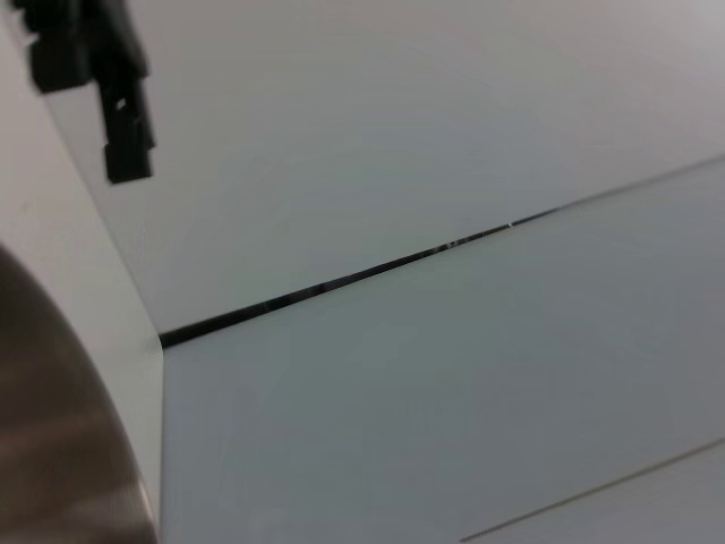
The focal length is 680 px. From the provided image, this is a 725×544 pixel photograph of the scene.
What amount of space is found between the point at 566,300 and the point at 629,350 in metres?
0.09

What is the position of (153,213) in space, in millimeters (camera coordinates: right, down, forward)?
(-231, -64, 735)

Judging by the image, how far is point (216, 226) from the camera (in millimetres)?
756

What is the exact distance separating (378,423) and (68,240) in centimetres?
31.5

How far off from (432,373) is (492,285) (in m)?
0.14

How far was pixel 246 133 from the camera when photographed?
72.0 centimetres

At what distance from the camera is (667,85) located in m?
0.79

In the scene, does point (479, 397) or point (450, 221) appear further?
point (450, 221)

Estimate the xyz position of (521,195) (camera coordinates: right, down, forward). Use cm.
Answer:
(17.9, -9.2, 81.3)

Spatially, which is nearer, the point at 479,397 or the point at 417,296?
the point at 479,397

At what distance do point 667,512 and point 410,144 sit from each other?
1.458ft

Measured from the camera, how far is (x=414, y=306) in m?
0.77

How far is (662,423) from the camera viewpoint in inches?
22.13

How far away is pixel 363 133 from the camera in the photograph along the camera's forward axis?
2.452 ft

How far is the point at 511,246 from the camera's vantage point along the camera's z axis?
792mm

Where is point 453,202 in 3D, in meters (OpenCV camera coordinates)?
(0.098, -0.084, 0.803)

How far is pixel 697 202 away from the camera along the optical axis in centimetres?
77.2

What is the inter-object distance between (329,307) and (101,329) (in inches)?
10.78

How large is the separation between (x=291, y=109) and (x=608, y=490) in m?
0.47

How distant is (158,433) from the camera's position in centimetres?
66.9

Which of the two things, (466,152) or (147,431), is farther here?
(466,152)
